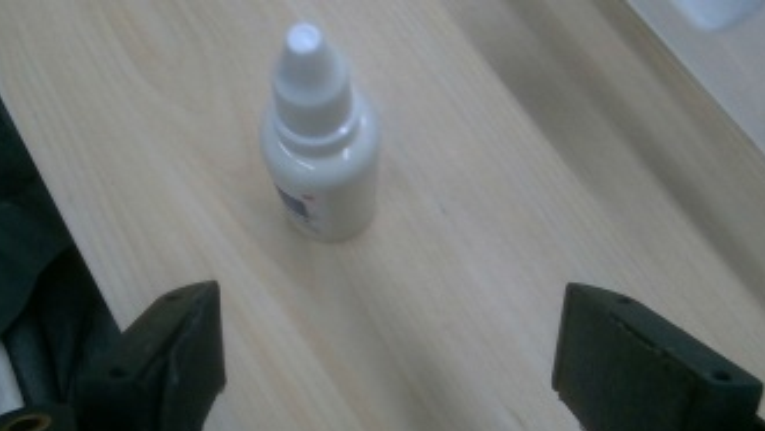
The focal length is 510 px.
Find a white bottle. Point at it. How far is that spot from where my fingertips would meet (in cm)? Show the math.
Where the fingertips would meet: at (382, 307), depth ≈ 11.2 cm
White bottle: at (321, 133), depth ≈ 11.0 cm
Forward = object depth - fingertip depth = 11.0 - 11.2 = -0.2 cm
Right of the fingertips ≈ -1.3 cm
Down from the fingertips ≈ -3.8 cm
Total distance = √(forward² + right² + down²) = √((-0.2)² + (-1.3)² + (-3.8)²) = 4.0 cm
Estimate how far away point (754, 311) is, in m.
0.16
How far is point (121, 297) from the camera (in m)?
0.17
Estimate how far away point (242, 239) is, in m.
0.17
